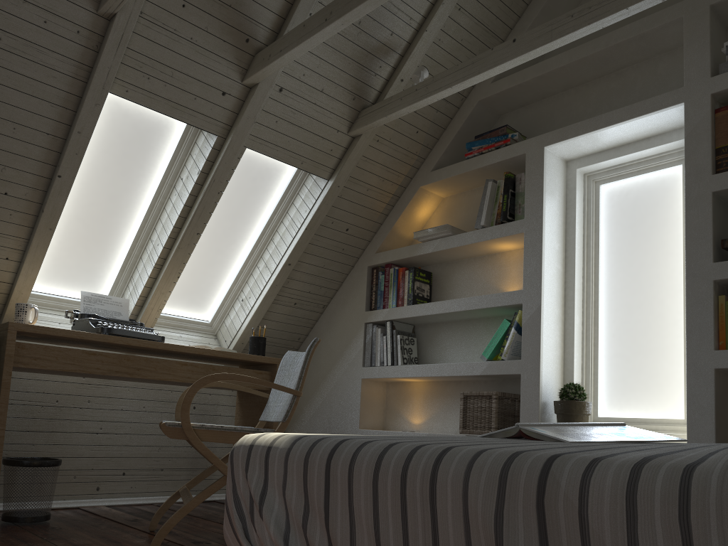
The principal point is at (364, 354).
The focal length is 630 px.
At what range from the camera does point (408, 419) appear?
3523 millimetres

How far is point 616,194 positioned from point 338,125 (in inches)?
53.4

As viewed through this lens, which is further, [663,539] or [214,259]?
[214,259]

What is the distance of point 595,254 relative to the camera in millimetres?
2936

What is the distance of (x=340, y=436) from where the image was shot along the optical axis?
967mm

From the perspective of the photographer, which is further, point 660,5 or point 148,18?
point 660,5

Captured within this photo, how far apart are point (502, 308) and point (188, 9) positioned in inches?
71.0

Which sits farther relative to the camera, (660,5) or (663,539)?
(660,5)

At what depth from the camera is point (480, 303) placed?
300cm

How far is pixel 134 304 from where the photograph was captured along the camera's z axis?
3.18 metres

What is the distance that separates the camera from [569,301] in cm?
289

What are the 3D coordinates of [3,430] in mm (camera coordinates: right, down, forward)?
(-1391, 294, 2416)

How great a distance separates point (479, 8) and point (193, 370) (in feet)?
7.09

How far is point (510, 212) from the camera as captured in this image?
9.70 ft

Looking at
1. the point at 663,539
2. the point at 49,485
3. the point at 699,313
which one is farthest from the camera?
the point at 49,485

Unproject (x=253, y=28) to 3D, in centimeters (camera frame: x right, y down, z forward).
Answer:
(-44, -130, 250)

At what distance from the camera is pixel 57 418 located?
3064mm

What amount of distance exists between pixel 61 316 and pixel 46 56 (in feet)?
4.39

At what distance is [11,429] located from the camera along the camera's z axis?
9.59ft

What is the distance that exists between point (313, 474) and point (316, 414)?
296 centimetres

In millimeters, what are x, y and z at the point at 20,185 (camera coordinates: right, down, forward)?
(-1381, -679, 2511)

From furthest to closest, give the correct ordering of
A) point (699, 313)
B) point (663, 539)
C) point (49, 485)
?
1. point (49, 485)
2. point (699, 313)
3. point (663, 539)

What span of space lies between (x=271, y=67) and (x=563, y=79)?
4.55ft
